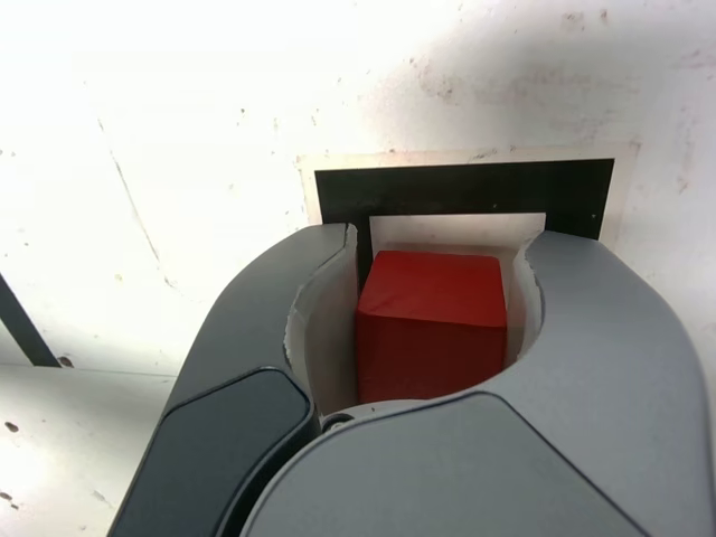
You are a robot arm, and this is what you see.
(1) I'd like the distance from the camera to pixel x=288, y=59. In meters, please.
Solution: 0.137
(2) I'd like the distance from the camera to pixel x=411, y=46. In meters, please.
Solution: 0.129
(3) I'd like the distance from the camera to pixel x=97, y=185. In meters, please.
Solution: 0.175
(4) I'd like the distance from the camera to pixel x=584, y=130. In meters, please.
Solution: 0.132
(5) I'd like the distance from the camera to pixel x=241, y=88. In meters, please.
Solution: 0.144
